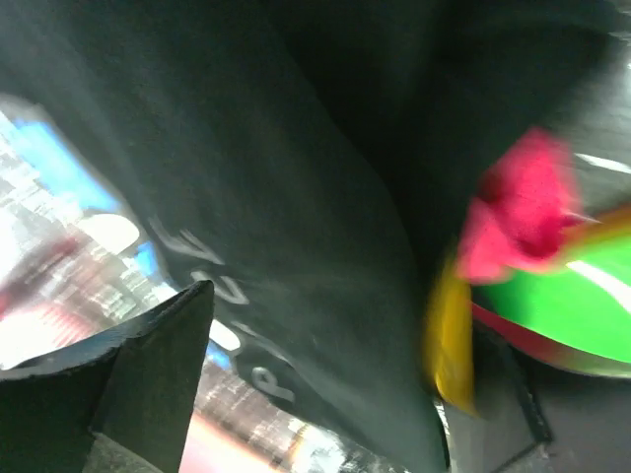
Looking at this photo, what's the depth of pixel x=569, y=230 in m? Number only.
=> 0.149
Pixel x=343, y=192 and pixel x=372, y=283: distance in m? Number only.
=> 0.030
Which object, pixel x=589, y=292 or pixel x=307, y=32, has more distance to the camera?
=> pixel x=589, y=292
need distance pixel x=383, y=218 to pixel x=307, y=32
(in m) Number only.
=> 0.061
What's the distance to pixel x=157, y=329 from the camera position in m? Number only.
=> 0.099
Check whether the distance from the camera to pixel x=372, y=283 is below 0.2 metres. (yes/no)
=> Yes.
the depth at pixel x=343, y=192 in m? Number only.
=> 0.116
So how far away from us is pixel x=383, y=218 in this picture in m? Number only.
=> 0.119
